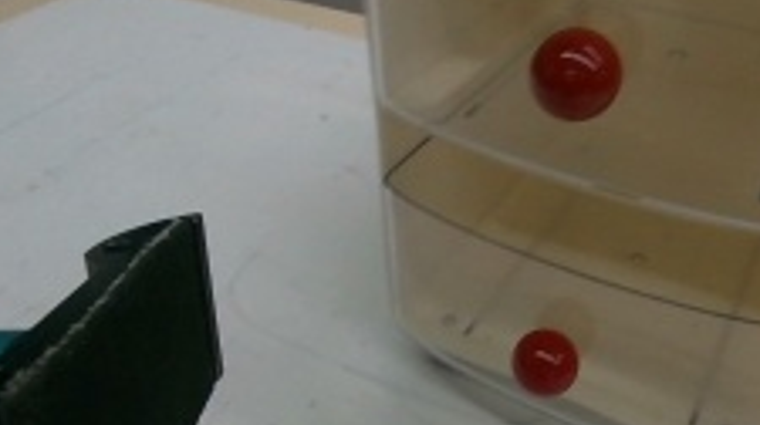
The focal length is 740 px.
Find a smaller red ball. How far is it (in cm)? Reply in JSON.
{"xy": [545, 352], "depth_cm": 18.5}
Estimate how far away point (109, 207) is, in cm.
33.1
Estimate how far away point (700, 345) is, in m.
0.174
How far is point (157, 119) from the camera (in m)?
0.394
